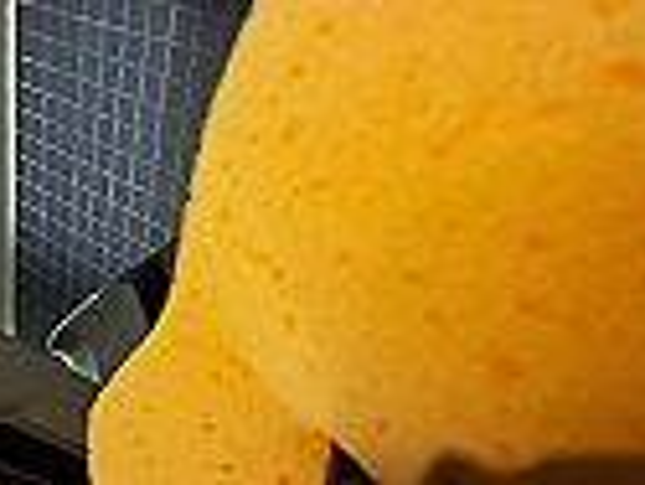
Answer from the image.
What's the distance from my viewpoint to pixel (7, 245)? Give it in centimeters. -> Maybe 102.8 centimeters.
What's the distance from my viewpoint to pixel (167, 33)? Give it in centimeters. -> Maybe 69.1 centimeters.
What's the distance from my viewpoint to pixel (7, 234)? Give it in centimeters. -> Maybe 101.8 centimeters.
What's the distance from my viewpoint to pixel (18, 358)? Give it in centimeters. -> Maybe 23.1 centimeters.
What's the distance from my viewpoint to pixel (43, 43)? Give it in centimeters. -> Maybe 82.5 centimeters.
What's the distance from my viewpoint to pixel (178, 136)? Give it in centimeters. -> Maybe 72.9 centimeters.
